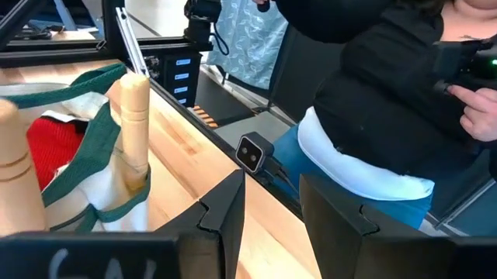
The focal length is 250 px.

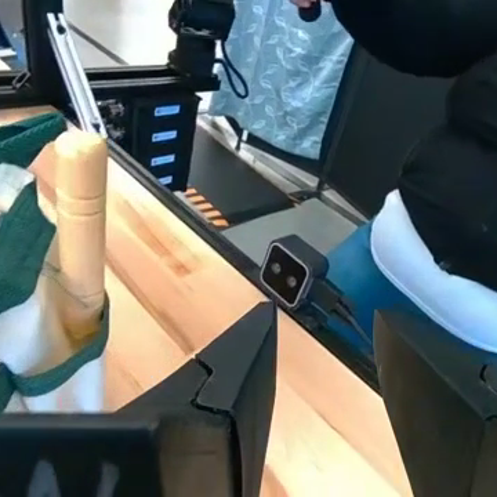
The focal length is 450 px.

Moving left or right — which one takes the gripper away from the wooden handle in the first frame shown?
right
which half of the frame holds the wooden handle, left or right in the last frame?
left
